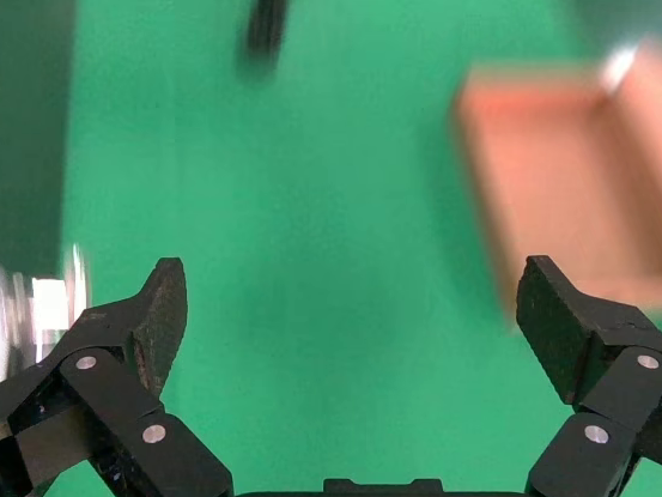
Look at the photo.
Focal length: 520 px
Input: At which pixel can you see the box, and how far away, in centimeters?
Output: (589, 193), 52.3cm
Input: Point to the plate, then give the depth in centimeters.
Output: not in view
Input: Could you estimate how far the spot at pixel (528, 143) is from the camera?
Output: approximately 53.8cm
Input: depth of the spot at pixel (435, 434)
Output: approximately 41.8cm
